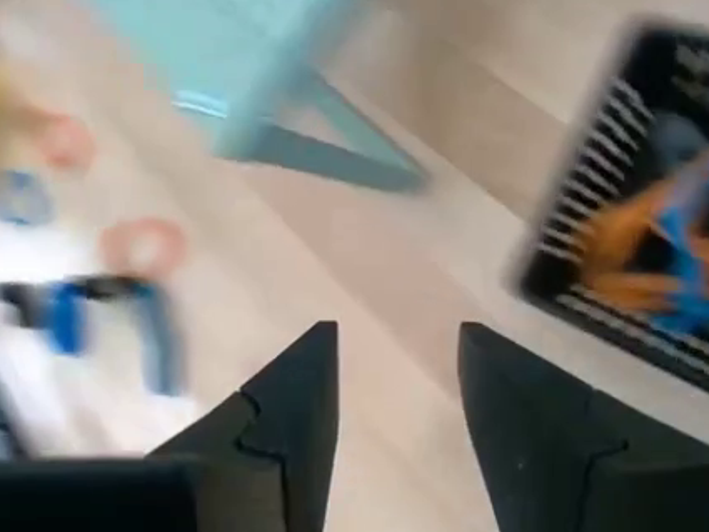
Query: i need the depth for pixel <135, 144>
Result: ~41 centimetres.
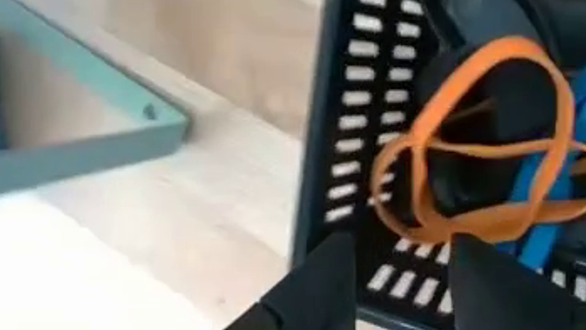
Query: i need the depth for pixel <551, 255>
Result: ~16 centimetres.
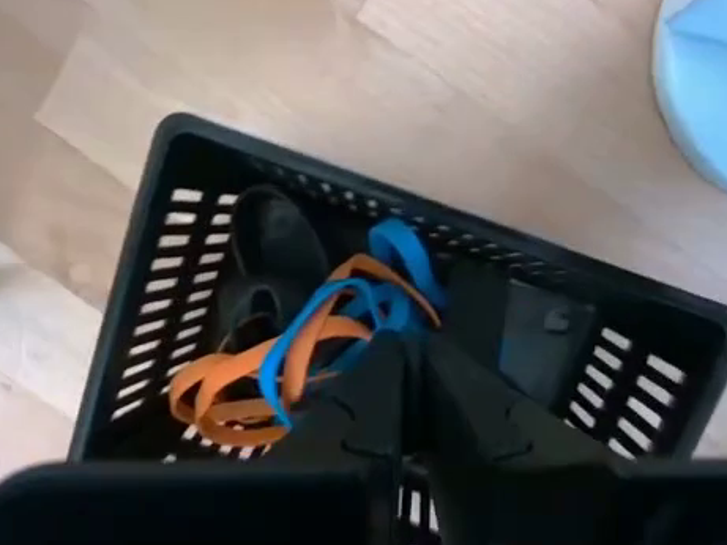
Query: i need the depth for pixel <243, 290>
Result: ~18 centimetres.
